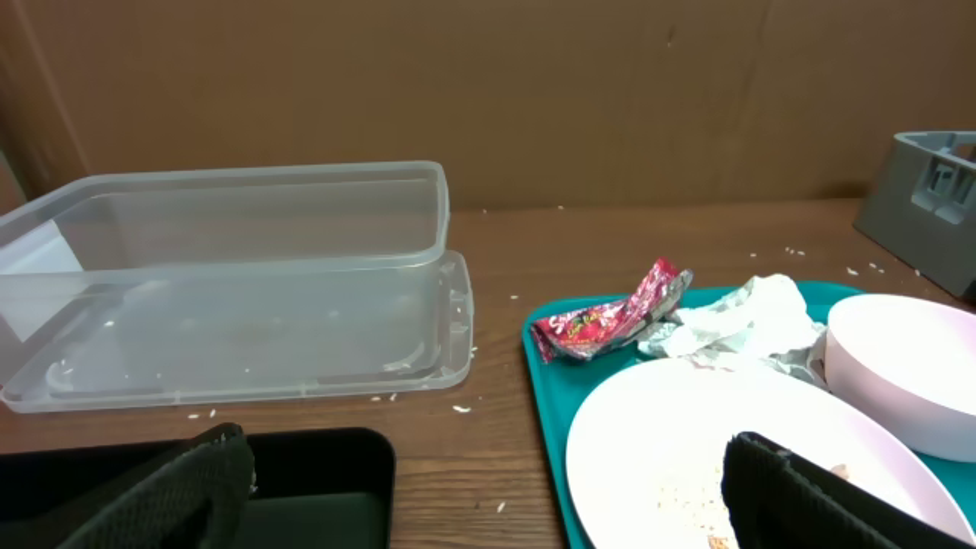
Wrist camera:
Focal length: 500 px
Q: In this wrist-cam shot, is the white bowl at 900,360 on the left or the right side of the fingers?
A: Right
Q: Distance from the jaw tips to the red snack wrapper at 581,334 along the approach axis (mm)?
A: 238 millimeters
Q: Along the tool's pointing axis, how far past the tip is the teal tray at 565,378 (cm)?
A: 21.1 centimeters
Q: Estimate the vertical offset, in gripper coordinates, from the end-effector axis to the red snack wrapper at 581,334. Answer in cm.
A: Down: 12.6 centimeters
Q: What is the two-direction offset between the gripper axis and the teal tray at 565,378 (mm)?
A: Right: 53 millimeters, down: 146 millimeters
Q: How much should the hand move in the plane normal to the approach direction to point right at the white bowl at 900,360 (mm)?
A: Right: 293 millimeters, down: 135 millimeters
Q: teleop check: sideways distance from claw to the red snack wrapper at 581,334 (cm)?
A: Right: 6.8 centimeters
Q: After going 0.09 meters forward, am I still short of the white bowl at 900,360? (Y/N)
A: Y
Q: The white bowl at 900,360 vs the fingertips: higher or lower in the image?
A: Higher
